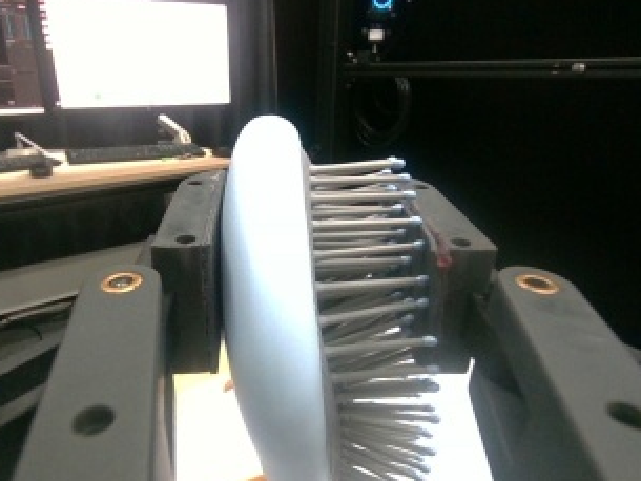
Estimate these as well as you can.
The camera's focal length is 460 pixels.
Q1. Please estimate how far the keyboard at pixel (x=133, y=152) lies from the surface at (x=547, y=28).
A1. 4.0 feet

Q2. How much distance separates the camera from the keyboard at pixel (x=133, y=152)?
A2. 4.8 feet

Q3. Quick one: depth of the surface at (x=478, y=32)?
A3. 4.0 feet

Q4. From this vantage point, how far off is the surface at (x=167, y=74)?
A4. 5.1 feet

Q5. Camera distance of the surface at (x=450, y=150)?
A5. 4.5 feet

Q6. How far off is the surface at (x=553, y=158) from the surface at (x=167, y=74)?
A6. 4.1 feet

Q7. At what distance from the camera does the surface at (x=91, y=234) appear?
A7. 5.7 feet

